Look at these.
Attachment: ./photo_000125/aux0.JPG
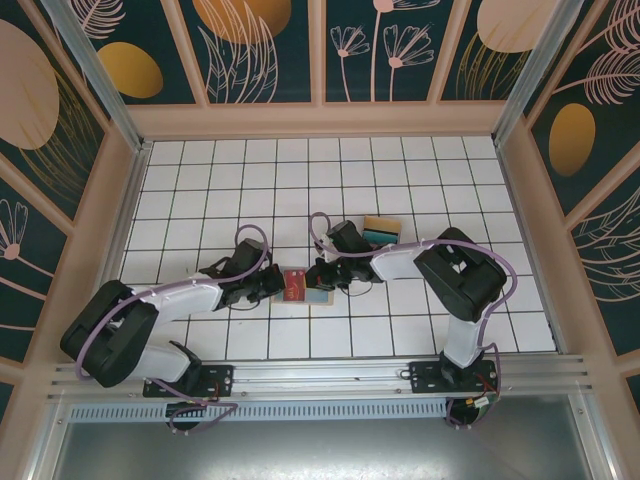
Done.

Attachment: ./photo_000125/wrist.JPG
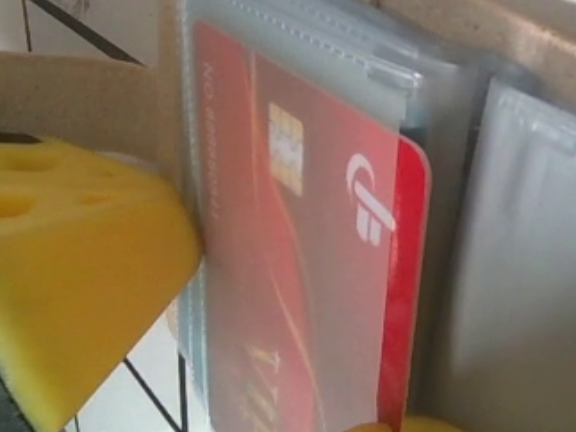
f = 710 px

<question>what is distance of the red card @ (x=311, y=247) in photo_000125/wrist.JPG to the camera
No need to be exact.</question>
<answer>Its depth is about 95 millimeters.</answer>
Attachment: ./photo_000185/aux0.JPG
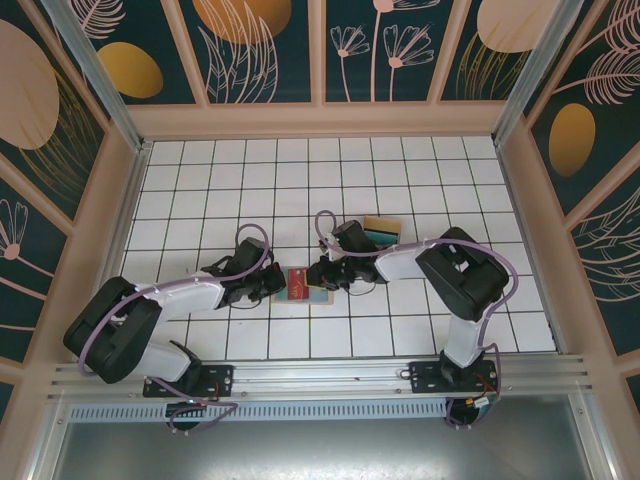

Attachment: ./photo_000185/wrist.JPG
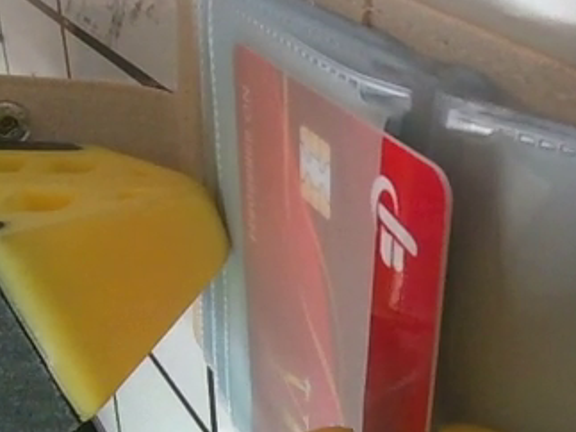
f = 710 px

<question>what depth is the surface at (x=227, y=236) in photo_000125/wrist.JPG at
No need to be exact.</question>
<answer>That's 120 millimeters.</answer>
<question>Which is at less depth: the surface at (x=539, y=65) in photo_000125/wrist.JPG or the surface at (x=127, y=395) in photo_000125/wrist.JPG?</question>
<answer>That would be the surface at (x=539, y=65) in photo_000125/wrist.JPG.</answer>
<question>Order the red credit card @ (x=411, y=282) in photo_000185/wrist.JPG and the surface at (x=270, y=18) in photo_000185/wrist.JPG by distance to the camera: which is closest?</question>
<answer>The red credit card @ (x=411, y=282) in photo_000185/wrist.JPG is the nearer one.</answer>
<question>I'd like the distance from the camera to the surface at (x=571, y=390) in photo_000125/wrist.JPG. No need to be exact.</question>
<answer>Approximately 70 millimeters.</answer>
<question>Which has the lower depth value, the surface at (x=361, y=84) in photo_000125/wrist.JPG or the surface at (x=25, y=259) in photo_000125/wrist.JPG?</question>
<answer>Going with the surface at (x=361, y=84) in photo_000125/wrist.JPG.</answer>
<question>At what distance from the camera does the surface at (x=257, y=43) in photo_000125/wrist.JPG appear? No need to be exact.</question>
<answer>Somewhere near 95 millimeters.</answer>
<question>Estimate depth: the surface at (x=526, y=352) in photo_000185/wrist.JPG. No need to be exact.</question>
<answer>Close to 77 millimeters.</answer>
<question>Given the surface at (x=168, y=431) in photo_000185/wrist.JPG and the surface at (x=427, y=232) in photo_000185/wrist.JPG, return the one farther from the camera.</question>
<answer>It's the surface at (x=168, y=431) in photo_000185/wrist.JPG.</answer>
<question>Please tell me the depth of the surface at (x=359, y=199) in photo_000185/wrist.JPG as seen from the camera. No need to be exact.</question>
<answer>I'd say 86 millimeters.</answer>
